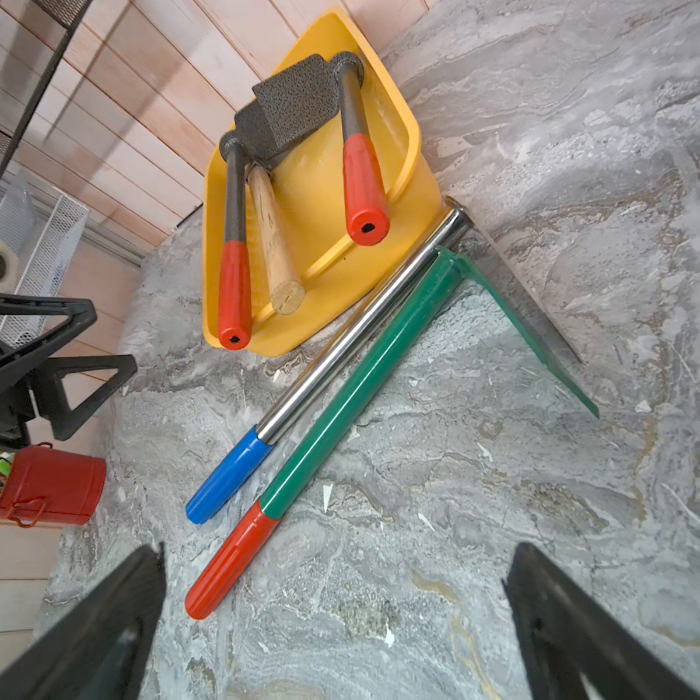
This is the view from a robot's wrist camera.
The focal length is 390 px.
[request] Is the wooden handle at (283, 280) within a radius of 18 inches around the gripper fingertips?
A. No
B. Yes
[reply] B
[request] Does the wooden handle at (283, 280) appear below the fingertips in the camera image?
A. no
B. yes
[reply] A
